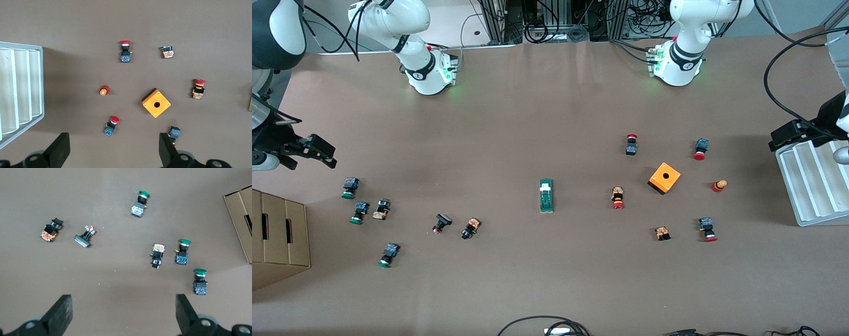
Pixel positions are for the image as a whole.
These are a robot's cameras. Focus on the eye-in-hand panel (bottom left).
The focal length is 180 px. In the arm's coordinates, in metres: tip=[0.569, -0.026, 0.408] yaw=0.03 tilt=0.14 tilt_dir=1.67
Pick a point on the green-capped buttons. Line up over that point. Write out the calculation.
Green-capped buttons: at (182, 252)
Spot straight below the gripper: (132, 257)
Offset right in the image ≈ 0.158 m
Offset up in the image ≈ 0.017 m
Image right, in the arm's axes = (cos(yaw), sin(yaw)) = (cos(0.03), sin(0.03)) = (1.000, 0.030)
Image up, in the arm's axes = (-sin(yaw), cos(yaw)) = (-0.030, 1.000)
Move = offset right × image right + offset up × image up = 0.158 × (1.000, 0.030) + 0.017 × (-0.030, 1.000) = (0.157, 0.022) m
Target = tip + move = (0.569, -0.026) + (0.157, 0.022) = (0.726, -0.004) m
Length of the move = √(0.157² + 0.022²) = 0.159 m
Lined up to begin with (within 0.02 m)? 0.159 ≥ 0.02, so no
